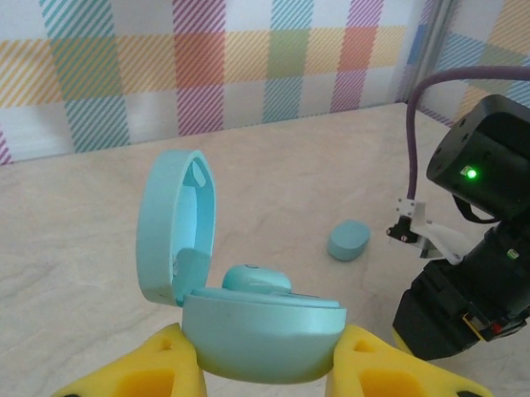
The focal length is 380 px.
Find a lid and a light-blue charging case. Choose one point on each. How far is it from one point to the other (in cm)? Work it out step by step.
Lid: at (166, 272), depth ~ 8.2 cm
Light-blue charging case: at (253, 331), depth ~ 7.4 cm
Difference in the image plane ~ 2.2 cm
Depth difference = 8.2 - 7.4 = 0.8 cm
Distance = sqrt(difference in the image plane**2 + depth difference**2) = sqrt(2.2**2 + 0.8**2) = 2.3 cm
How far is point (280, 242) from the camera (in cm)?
47.1
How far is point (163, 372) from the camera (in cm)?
6.9
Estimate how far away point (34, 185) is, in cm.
51.5
